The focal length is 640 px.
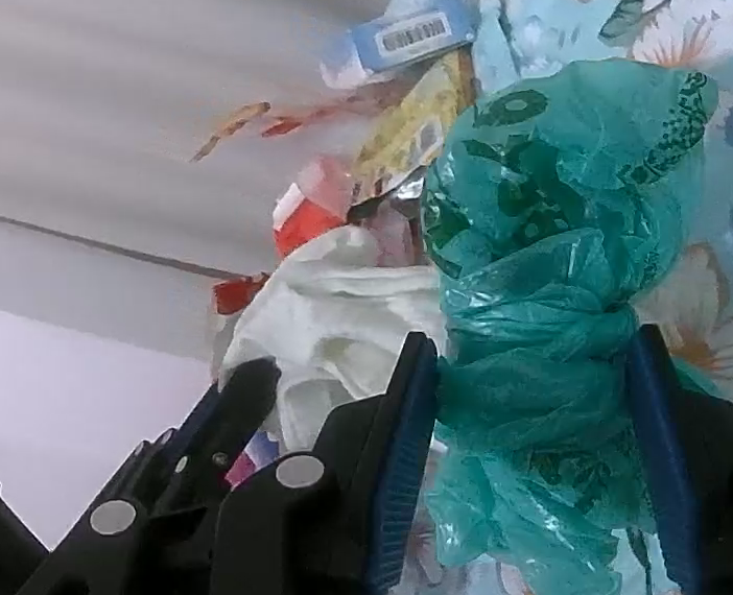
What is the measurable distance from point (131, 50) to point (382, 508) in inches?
55.07

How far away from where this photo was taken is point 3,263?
4.714 feet

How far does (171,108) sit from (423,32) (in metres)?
1.163

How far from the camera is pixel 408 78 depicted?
0.370 m

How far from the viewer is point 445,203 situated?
11.6cm

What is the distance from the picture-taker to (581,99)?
4.23 inches

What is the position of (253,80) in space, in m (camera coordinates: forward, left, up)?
(1.347, 0.263, 0.459)

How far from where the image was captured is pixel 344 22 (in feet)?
4.173

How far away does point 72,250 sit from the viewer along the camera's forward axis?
155.3 centimetres

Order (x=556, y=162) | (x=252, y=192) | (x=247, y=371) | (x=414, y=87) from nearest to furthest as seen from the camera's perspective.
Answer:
1. (x=556, y=162)
2. (x=247, y=371)
3. (x=414, y=87)
4. (x=252, y=192)

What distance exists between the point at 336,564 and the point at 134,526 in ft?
0.089

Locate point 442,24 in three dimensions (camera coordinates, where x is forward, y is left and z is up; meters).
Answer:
(0.347, -0.040, 0.157)

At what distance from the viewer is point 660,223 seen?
0.110m

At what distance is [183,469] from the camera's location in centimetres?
21.4

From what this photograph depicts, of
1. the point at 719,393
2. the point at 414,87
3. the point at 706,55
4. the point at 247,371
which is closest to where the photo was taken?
the point at 719,393

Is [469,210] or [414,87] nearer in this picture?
[469,210]

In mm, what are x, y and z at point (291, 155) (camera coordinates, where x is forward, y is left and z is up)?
(1478, 181, 324)

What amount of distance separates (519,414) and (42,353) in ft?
5.114

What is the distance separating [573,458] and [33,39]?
146.3 cm

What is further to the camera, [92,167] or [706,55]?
[92,167]

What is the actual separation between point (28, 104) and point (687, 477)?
1.557m

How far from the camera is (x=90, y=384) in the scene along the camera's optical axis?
1.503 meters

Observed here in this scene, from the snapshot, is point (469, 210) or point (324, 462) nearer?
point (324, 462)
